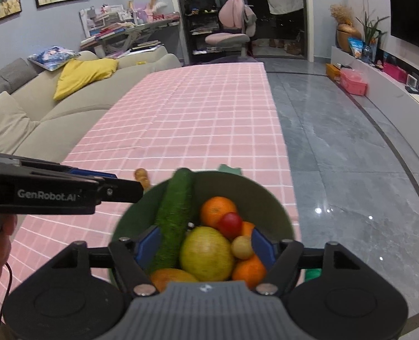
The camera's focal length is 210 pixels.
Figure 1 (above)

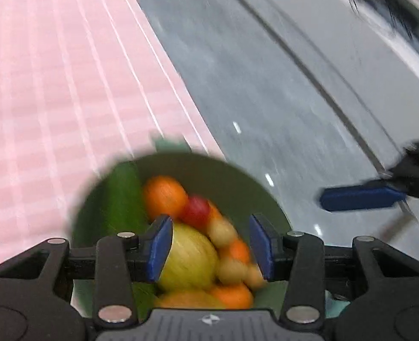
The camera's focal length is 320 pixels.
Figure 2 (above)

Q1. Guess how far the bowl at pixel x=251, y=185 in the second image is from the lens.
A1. Roughly 30.2 cm from the viewpoint.

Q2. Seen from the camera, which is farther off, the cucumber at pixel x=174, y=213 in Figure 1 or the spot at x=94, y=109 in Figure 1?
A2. The spot at x=94, y=109 in Figure 1, by depth.

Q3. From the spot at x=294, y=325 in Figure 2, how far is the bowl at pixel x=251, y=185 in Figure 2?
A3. Around 24.3 cm, point to point.

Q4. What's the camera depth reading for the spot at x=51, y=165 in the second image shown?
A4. 32.4 cm from the camera.

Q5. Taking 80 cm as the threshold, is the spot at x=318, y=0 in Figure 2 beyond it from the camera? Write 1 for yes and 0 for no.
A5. 1

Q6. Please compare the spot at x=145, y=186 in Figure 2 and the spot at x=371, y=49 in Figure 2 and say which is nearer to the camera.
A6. That would be the spot at x=145, y=186 in Figure 2.

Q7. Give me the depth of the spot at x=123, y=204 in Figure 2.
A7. Its depth is about 23.8 cm.

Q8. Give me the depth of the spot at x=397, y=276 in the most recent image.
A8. 7.7 cm from the camera.

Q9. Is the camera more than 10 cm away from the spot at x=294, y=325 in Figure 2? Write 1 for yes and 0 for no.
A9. 0

